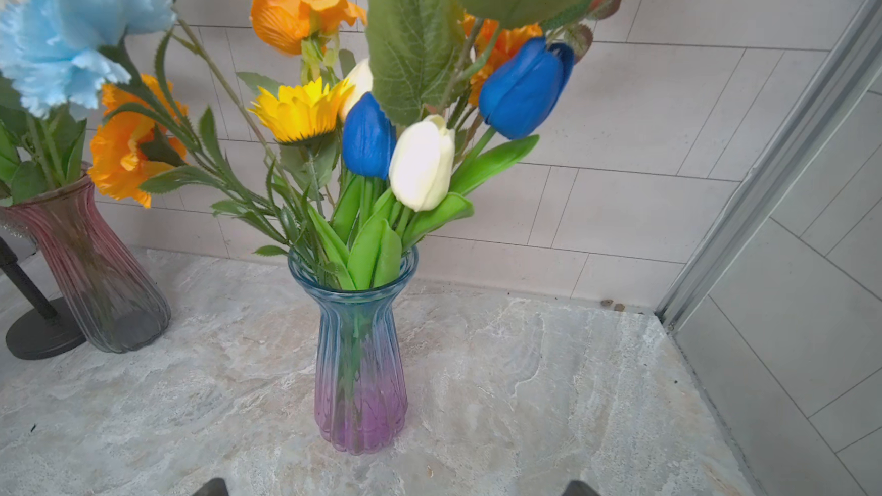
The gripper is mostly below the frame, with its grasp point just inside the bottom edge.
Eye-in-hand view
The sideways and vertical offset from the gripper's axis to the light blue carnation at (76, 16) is 12.6cm left and 12.0cm up.
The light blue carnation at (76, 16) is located 20.1cm from the end effector's fingertips.
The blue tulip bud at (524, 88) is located 16.3cm from the end effector's fingertips.
